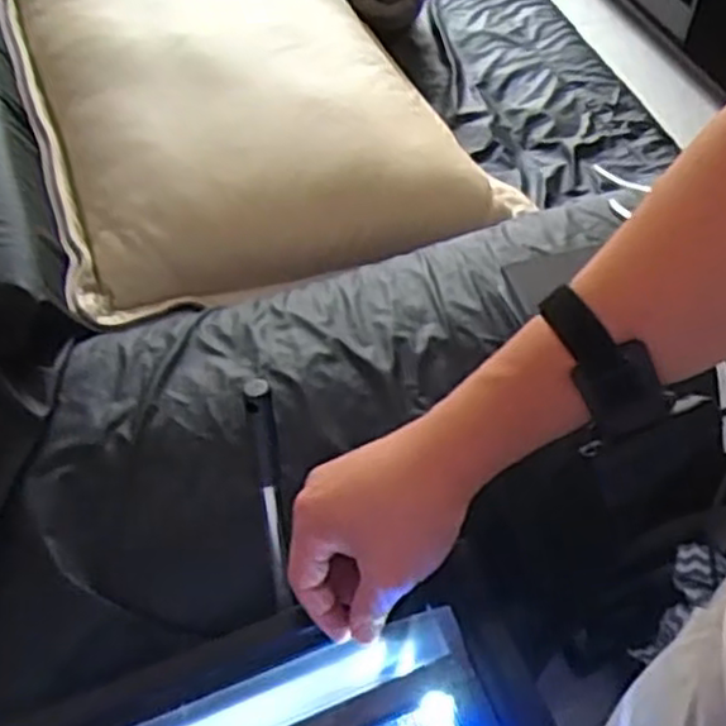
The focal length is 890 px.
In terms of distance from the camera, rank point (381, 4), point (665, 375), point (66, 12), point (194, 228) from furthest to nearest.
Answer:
1. point (381, 4)
2. point (66, 12)
3. point (194, 228)
4. point (665, 375)

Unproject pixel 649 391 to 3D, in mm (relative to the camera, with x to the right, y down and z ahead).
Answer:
(136, 13, 411)

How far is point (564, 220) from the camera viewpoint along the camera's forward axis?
104.2 centimetres

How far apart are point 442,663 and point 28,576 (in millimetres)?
446

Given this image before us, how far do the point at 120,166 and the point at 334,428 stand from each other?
0.441 meters

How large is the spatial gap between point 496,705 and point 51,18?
1192 millimetres

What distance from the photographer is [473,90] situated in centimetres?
152.4

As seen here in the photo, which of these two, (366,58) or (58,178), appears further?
(366,58)

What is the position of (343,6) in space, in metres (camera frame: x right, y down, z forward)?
(-0.032, -0.584, 1.435)

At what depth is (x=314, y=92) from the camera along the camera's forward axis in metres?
1.203

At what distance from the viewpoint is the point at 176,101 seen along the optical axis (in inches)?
44.48

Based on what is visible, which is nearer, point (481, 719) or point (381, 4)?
point (481, 719)

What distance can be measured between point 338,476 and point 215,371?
0.466 meters

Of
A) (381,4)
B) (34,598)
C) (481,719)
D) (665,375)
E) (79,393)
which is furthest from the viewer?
(381,4)

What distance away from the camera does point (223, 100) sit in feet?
3.770

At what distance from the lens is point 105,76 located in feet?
3.856

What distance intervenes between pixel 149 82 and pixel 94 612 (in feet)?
2.270

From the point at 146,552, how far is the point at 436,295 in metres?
0.394

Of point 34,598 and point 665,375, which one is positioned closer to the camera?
point 665,375

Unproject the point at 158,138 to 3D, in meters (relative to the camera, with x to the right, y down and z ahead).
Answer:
(-0.245, -0.271, 1.075)

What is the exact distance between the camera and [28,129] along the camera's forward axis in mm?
1087

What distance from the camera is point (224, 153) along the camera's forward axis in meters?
1.086

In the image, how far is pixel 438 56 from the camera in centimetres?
155.9
